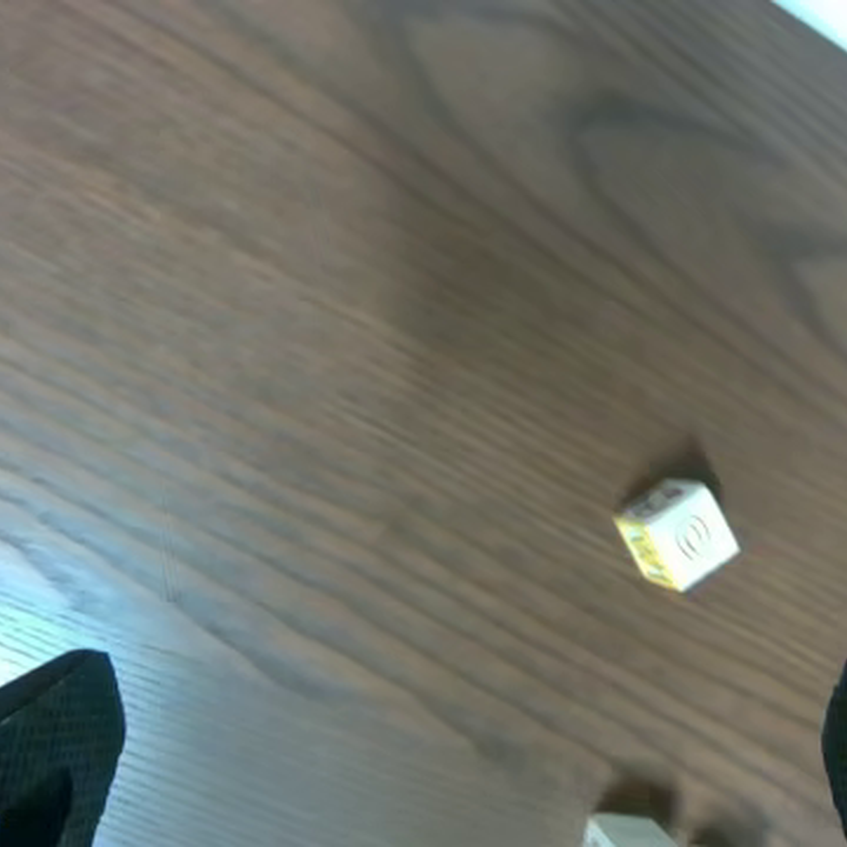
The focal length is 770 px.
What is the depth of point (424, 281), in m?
0.300
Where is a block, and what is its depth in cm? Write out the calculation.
Position in the image: (674, 525)
Endpoints: (650, 492), (705, 574)
Size in pixels = sqrt((705 - 650)^2 + (574 - 492)^2) = 99 px
Actual size: about 3.9 cm
Distance from the camera = focal length * actual size / size in pixels = 770 * 3.9 / 99 = 30.3 cm
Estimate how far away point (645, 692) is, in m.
0.320
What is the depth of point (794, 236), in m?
0.342
